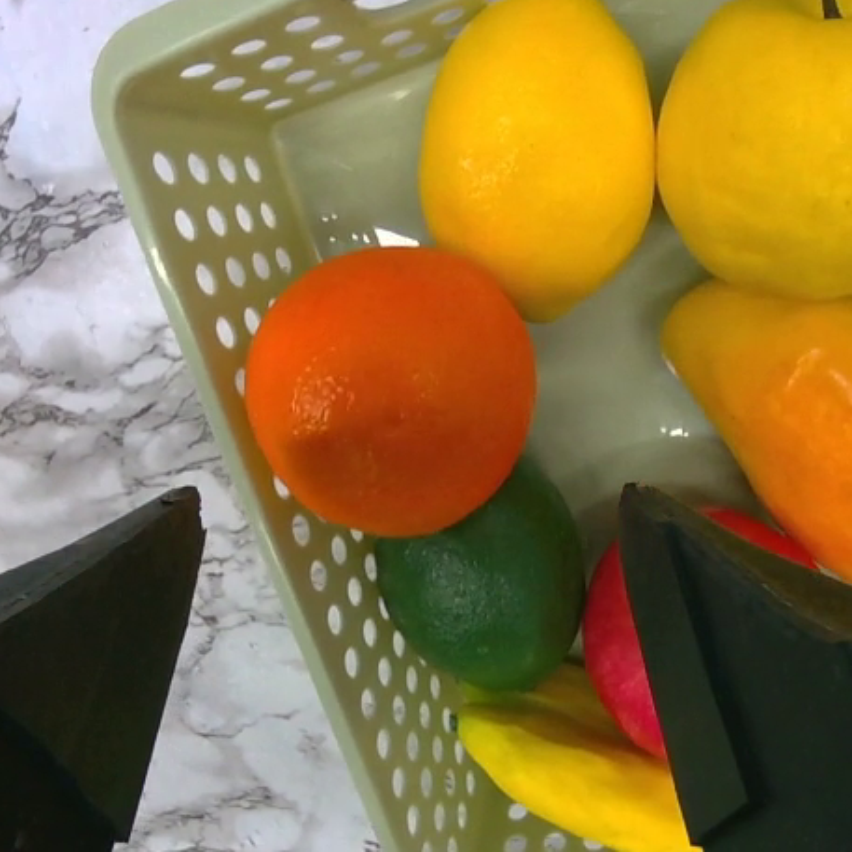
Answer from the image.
If the image were mirrored left to right before planning, on which side, left or right, would the pale green basket at pixel column 260, row 101 appear?
=> Right.
After mirroring the image top-to-bottom, which would appear higher, the lemon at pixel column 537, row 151 or the orange toy fruit at pixel column 392, row 362?
=> The orange toy fruit.
To guard the orange toy fruit at pixel column 392, row 362 against a sideways collision with the lemon, on which side of the orange toy fruit at pixel column 392, row 362 should a bumper go, left or right?
=> Right.
If the lemon were stacked directly on top of the orange toy fruit at pixel column 392, row 362, which way would the lemon have to shift sideways in the image: left or right?
=> Left.
